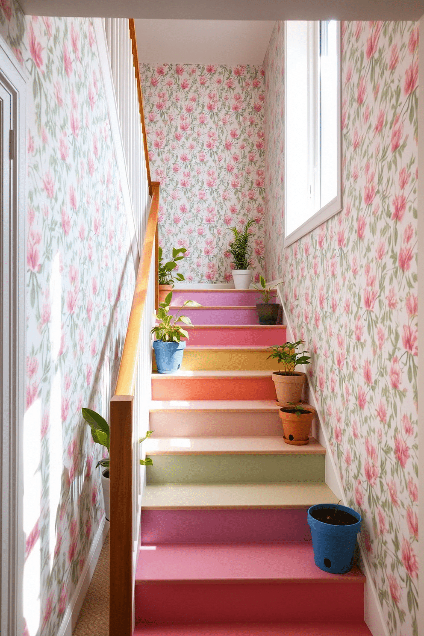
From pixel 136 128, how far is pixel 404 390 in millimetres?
2312

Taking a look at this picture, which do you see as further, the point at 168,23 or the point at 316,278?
the point at 168,23

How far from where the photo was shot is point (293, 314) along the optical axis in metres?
2.88

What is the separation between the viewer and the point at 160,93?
4383mm

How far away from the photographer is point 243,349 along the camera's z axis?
8.79ft

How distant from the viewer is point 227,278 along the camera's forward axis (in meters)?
4.45

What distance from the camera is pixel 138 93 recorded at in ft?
9.03

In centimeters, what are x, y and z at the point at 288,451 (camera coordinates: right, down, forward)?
(36, 63, 200)

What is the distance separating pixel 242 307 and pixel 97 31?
2031 millimetres

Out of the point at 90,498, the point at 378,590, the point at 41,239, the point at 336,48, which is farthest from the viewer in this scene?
the point at 336,48

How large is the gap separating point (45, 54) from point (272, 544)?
1949 millimetres

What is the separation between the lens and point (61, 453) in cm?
145

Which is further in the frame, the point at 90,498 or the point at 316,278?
the point at 316,278

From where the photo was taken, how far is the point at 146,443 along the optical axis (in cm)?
208

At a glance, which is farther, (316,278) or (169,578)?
(316,278)

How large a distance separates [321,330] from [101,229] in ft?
3.96

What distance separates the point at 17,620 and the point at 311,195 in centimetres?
283

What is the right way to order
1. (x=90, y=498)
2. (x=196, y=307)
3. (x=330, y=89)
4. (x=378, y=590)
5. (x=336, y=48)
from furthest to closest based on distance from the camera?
(x=196, y=307) → (x=330, y=89) → (x=336, y=48) → (x=90, y=498) → (x=378, y=590)

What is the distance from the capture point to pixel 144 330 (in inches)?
84.1

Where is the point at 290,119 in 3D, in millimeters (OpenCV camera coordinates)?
(597, -1506, 3230)

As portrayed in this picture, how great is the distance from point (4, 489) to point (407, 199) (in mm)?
1355

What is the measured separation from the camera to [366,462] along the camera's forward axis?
1.61 meters

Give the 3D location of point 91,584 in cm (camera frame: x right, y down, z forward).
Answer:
(-49, 109, 175)
